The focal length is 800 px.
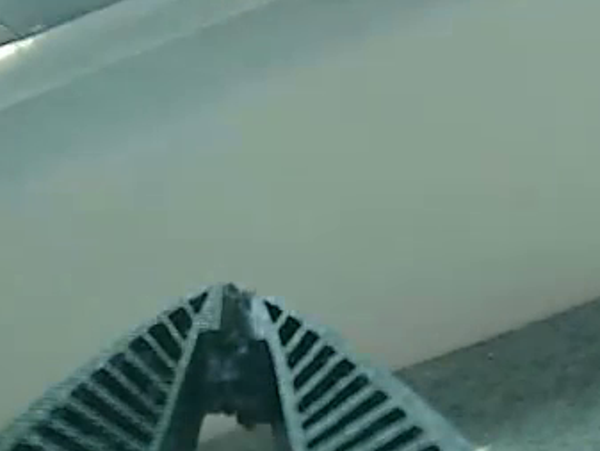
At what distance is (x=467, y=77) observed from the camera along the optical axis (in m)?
0.43

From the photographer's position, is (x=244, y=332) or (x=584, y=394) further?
(x=584, y=394)

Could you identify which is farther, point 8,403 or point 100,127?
point 8,403

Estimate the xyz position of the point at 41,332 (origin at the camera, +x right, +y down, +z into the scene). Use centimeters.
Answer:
(-15.1, 6.2, 47.6)

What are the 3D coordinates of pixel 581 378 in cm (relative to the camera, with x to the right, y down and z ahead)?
(14.0, 7.6, 41.2)

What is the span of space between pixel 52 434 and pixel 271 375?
3.0cm

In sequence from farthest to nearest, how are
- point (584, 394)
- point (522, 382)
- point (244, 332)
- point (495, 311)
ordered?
point (495, 311) > point (522, 382) > point (584, 394) > point (244, 332)

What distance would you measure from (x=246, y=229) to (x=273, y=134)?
5.7cm

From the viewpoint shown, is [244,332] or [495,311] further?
[495,311]

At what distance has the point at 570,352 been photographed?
43.9 cm

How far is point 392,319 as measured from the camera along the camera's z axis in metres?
0.48

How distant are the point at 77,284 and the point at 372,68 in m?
0.21

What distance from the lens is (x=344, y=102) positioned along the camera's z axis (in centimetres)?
43.5

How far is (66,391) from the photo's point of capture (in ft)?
0.32

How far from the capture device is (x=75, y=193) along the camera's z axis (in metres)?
0.45

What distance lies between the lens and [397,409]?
9.8cm

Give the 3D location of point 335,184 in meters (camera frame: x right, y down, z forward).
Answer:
(0.020, -0.023, 0.451)

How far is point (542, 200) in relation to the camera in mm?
458

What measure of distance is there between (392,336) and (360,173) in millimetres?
102

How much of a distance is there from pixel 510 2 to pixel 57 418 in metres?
0.38

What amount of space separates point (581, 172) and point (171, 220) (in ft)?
0.76

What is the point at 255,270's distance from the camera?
0.47 meters

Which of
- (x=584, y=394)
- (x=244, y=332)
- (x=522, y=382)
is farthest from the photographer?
(x=522, y=382)
